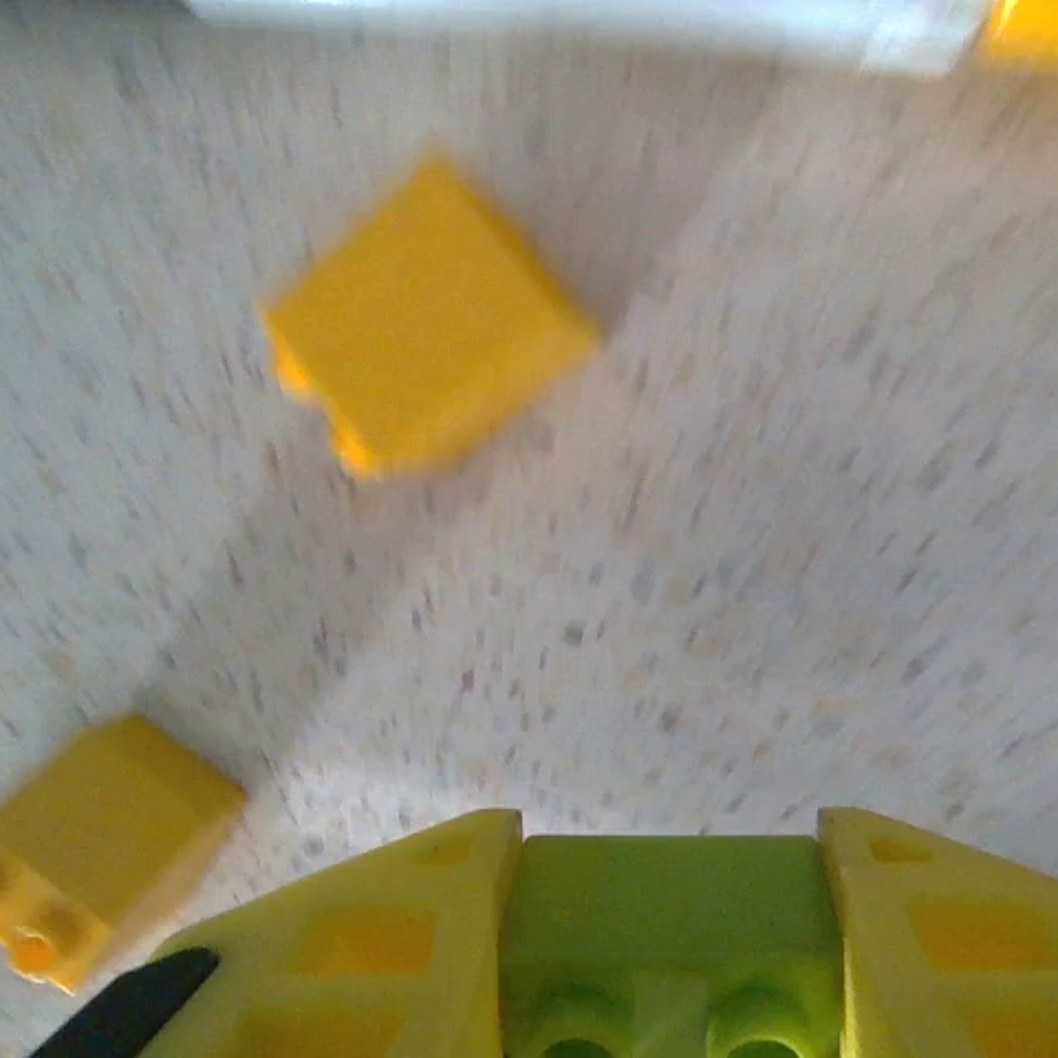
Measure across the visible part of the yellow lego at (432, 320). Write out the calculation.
Physical size ≈ 3.9 cm
Edges: (326, 410), (523, 244)
Size in the image = √((523 − 326)² + (410 − 244)²) = 258 px
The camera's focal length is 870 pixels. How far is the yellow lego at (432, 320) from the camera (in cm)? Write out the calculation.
Distance from the camera = focal length × physical size / size in the image = 870 × 3.9 / 258 = 13.2 cm
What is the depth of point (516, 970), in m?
0.07
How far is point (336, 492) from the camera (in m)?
0.17
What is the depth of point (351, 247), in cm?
12.9
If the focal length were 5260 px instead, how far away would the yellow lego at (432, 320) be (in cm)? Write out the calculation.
Distance from the camera = focal length × physical size / size in the image = 5260 × 3.9 / 258 = 79.5 cm
